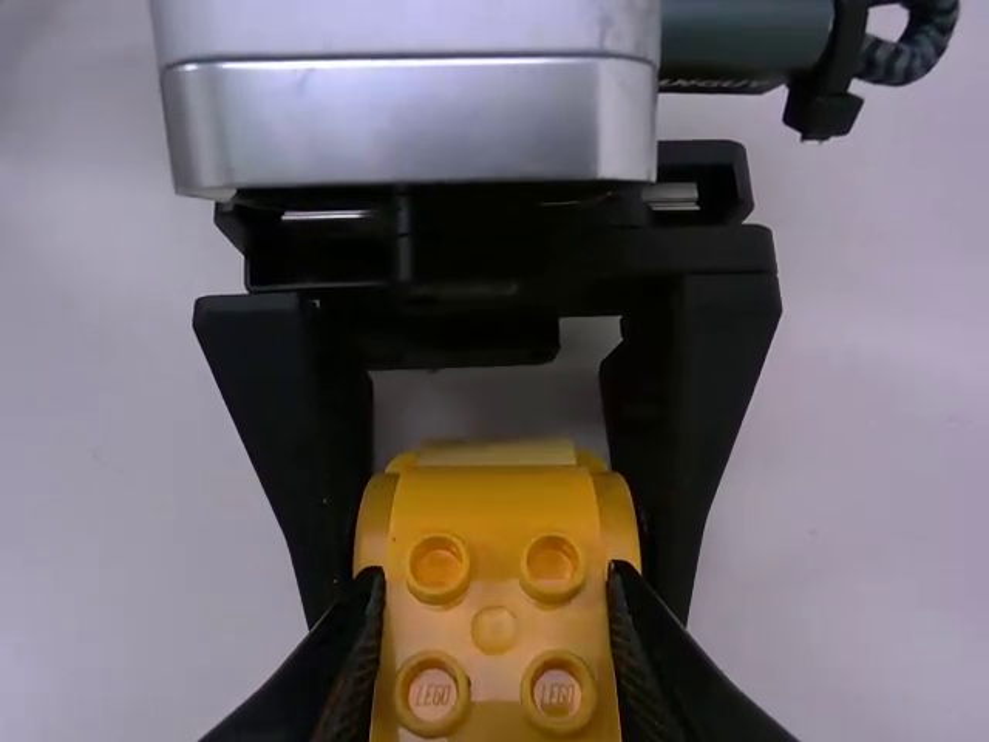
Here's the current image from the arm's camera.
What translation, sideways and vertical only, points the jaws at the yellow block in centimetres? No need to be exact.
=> 0 left and 1 up
